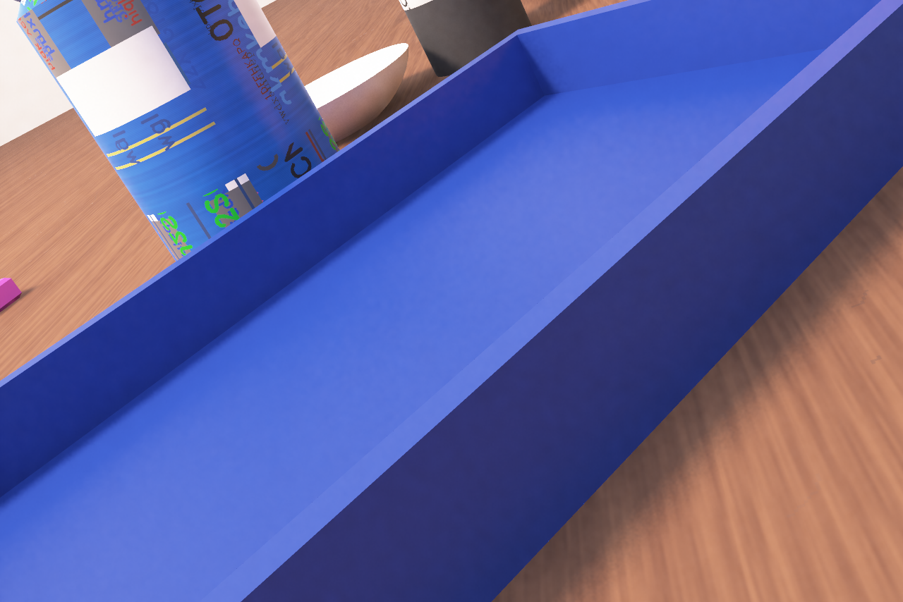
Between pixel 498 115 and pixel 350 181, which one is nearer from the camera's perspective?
pixel 350 181

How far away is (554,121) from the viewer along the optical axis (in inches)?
12.89

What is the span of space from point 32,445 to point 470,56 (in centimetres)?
31.6

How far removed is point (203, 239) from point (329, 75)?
0.238m

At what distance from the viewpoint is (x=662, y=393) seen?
156mm

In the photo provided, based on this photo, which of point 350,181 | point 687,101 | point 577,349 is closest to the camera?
point 577,349

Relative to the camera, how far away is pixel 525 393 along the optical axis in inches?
5.48

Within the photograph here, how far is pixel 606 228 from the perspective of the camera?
0.228 metres

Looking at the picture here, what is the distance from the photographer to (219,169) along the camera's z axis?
33.1cm

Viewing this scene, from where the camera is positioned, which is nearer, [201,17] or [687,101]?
[687,101]

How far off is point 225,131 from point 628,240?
0.212m

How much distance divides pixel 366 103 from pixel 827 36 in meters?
0.260

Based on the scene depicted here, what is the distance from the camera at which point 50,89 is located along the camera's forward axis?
3.093 meters

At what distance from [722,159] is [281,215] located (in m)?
0.176

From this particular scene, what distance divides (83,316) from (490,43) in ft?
0.811

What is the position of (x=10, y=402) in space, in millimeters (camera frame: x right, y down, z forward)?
(-125, 29, 262)

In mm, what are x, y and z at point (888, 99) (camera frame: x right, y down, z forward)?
(88, -41, 188)

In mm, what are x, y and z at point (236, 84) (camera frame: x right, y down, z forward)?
(-76, -76, 328)

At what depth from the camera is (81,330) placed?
0.274 meters

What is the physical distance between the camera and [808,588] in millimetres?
114

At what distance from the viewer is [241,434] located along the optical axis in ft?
0.733

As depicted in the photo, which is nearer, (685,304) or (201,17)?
(685,304)

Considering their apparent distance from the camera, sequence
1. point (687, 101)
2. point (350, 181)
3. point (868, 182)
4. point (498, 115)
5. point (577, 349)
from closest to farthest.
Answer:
point (577, 349)
point (868, 182)
point (687, 101)
point (350, 181)
point (498, 115)
